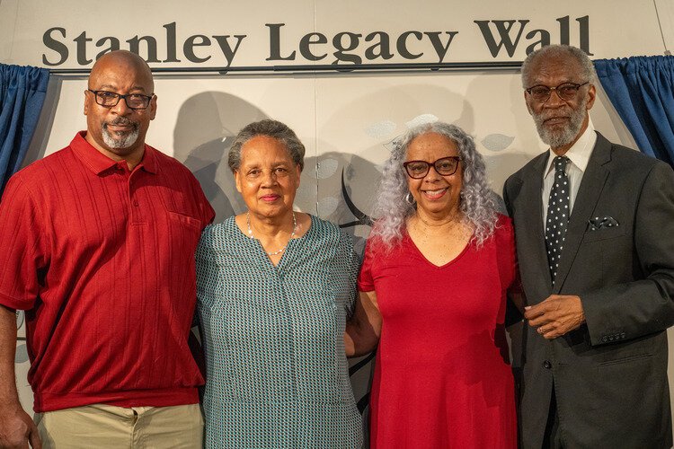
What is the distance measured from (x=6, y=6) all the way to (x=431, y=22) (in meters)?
1.98

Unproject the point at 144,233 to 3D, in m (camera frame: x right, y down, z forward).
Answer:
(-0.70, 0.03, 2.76)

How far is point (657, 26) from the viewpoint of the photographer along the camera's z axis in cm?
354

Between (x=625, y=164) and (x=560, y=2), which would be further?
(x=560, y=2)

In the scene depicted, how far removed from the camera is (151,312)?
107 inches

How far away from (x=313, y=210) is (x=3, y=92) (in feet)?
4.86

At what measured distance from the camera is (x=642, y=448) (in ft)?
8.68

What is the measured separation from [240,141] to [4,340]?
3.66 ft

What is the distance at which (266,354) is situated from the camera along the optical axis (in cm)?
276

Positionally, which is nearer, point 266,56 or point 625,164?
point 625,164

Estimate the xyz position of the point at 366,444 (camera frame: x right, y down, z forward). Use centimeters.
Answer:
(13, 100, 343)

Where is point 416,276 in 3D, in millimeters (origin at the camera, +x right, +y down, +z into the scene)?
(300, 195, 2861)

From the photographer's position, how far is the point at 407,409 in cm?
285

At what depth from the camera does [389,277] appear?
2.91 metres

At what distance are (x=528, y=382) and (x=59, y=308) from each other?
174 cm

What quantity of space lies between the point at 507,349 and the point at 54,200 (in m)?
1.79

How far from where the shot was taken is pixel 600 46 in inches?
139

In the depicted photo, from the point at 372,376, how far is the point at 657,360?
130cm

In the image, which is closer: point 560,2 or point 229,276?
point 229,276

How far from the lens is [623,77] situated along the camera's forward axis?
3.44m

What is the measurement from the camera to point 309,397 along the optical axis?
9.08 ft
